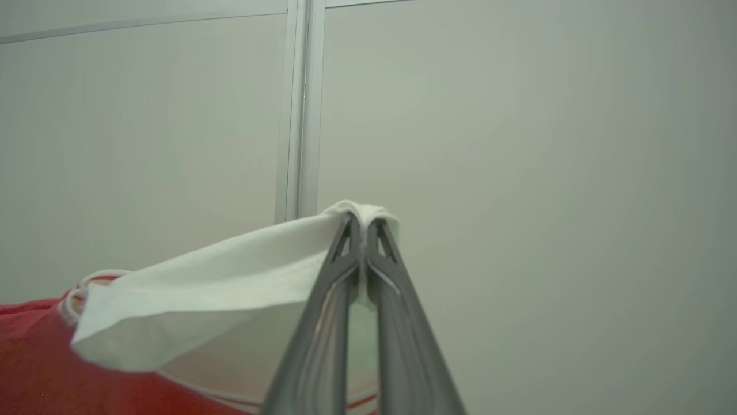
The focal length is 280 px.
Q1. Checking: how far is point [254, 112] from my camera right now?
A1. About 51.4 cm

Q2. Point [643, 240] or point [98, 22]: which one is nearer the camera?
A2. Point [643, 240]

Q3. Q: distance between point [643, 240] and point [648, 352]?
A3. About 16.7 cm

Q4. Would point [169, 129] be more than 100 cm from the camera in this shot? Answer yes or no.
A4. No

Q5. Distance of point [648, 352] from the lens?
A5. About 39.2 cm

